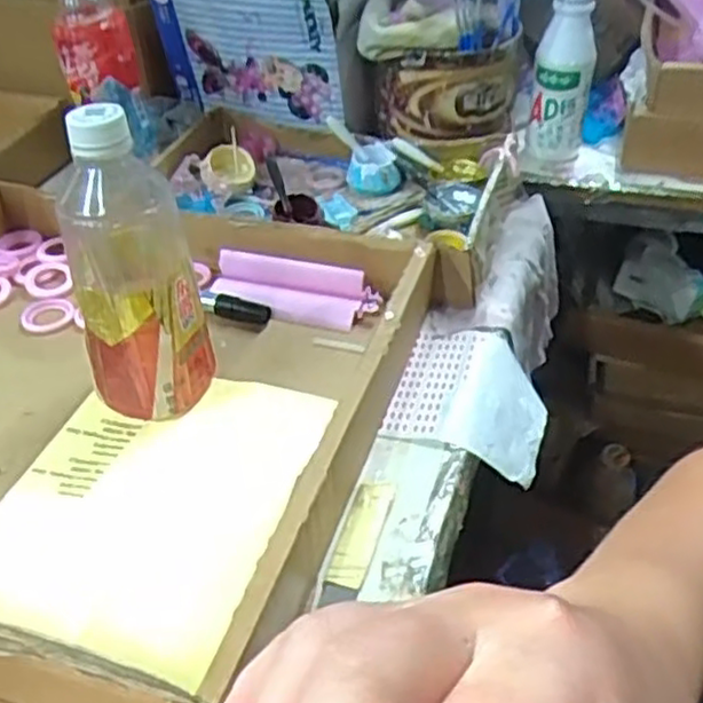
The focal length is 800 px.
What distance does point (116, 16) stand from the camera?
61.4 cm

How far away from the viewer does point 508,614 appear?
17.7 centimetres

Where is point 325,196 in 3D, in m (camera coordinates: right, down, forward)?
(-0.023, -0.138, 0.705)

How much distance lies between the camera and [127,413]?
0.488 m

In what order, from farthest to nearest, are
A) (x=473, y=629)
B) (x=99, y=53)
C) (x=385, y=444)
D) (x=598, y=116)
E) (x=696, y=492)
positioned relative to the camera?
(x=598, y=116) > (x=99, y=53) > (x=385, y=444) > (x=696, y=492) > (x=473, y=629)

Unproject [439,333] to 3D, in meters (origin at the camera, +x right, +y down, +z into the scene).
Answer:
(0.061, -0.013, 0.557)

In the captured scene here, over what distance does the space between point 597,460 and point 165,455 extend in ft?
2.209

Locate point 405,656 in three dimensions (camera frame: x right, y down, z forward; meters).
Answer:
(0.011, 0.061, 0.161)

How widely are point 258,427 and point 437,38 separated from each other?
1.261 ft

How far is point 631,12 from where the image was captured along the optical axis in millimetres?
836

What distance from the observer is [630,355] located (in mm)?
921

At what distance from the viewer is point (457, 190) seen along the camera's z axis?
2.166 ft

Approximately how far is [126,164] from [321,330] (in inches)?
7.55

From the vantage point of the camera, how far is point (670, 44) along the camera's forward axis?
790 millimetres

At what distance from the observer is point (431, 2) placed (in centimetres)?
68.3

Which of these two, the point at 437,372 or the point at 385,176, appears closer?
the point at 437,372

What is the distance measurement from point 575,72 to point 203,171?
1.104 feet

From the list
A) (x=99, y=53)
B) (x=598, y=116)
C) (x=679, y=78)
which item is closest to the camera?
(x=99, y=53)

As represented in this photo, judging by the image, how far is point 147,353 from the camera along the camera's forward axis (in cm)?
45.6

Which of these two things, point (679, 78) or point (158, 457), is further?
point (679, 78)

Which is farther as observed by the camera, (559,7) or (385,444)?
(559,7)

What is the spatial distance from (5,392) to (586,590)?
41.0 cm

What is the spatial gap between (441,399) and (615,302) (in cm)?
57.0
